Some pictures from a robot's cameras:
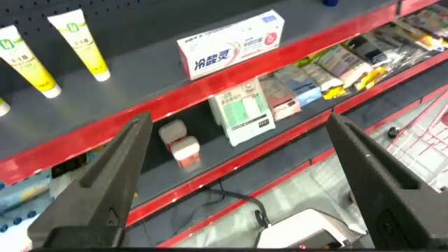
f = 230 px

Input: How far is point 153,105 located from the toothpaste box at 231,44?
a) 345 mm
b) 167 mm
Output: b) 167 mm
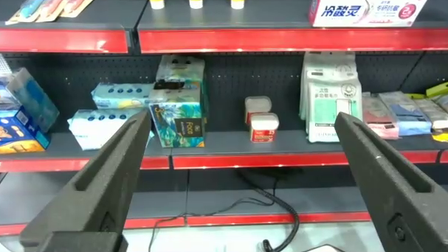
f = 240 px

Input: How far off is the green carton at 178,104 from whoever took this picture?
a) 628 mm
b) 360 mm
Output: a) 628 mm
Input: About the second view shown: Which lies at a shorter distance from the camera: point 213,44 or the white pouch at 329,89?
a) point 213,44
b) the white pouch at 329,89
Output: a) point 213,44
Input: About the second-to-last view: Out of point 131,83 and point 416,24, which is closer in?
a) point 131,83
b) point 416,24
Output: a) point 131,83
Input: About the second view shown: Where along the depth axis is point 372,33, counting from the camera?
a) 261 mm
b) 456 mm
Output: b) 456 mm
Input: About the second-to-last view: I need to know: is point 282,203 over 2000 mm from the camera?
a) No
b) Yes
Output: a) No
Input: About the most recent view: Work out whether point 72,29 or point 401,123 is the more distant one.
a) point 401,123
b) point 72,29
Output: a) point 401,123
